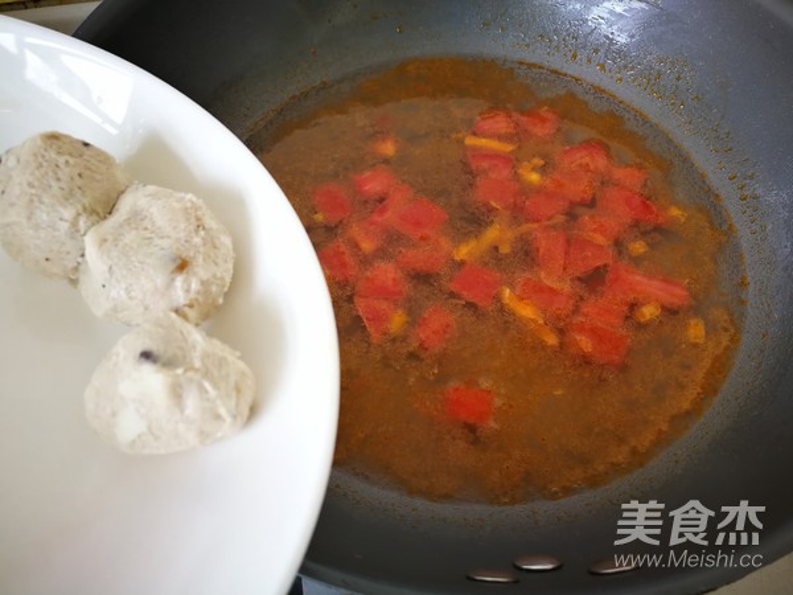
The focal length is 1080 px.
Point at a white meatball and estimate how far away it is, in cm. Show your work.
Location: (168, 389)
Opposite edges: (85, 401), (253, 377)
Span in the image = √((253 − 85)² + (401 − 377)²) = 170 px
True span ≈ 4.0 cm
Depth = focal length × true span ÷ span in the image = 1080 × 4.0 ÷ 170 = 25.4 cm
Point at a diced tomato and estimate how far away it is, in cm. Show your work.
Location: (645, 287)
Opposite edges: (605, 277), (690, 299)
Span in the image = √((690 − 605)² + (299 − 277)²) = 88 px
True span ≈ 3.0 cm
Depth = focal length × true span ÷ span in the image = 1080 × 3.0 ÷ 88 = 36.8 cm
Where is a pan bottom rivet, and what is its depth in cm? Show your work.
Location: (493, 577)
Opposite edges: (465, 575), (518, 577)
Span in the image = √((518 − 465)² + (577 − 575)²) = 53 px
True span ≈ 1.5 cm
Depth = focal length × true span ÷ span in the image = 1080 × 1.5 ÷ 53 = 30.6 cm
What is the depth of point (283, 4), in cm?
40.3
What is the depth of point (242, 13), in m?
0.394
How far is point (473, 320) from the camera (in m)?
0.363
